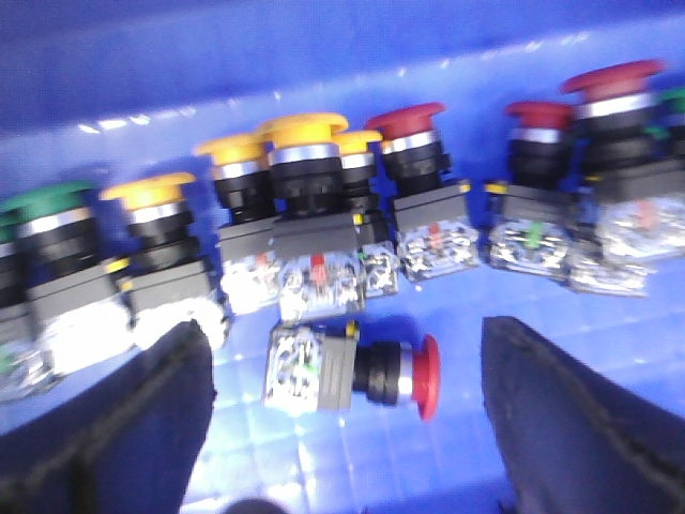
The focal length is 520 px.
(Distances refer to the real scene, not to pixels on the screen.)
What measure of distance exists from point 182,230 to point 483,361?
159 mm

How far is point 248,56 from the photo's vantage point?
0.256 meters

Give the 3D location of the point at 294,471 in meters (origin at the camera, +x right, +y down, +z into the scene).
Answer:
(-0.024, 0.117, 0.260)

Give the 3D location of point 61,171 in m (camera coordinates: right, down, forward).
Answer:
(-0.135, -0.029, 0.254)

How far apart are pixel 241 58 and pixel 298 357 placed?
145 millimetres

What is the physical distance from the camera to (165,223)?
0.223m

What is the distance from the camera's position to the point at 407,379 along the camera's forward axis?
0.767 feet

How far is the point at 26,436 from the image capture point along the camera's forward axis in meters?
0.069

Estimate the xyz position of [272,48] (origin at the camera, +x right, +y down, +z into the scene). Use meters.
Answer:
(-0.035, -0.090, 0.256)

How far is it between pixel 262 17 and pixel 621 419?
0.237 meters

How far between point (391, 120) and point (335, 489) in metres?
0.180

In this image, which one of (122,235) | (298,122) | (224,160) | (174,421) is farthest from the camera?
(122,235)

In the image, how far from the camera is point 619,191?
20.6 cm

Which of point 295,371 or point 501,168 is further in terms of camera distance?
point 501,168

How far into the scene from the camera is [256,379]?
0.848ft

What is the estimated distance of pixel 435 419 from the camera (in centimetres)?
26.3

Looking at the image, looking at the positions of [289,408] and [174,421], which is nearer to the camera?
[174,421]

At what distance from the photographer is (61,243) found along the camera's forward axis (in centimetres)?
22.2

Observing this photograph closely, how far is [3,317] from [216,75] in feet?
0.470

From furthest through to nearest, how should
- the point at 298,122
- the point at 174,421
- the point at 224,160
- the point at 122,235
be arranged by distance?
1. the point at 122,235
2. the point at 224,160
3. the point at 298,122
4. the point at 174,421

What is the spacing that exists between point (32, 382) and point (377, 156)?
0.178m

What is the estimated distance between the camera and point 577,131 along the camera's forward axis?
0.222 metres
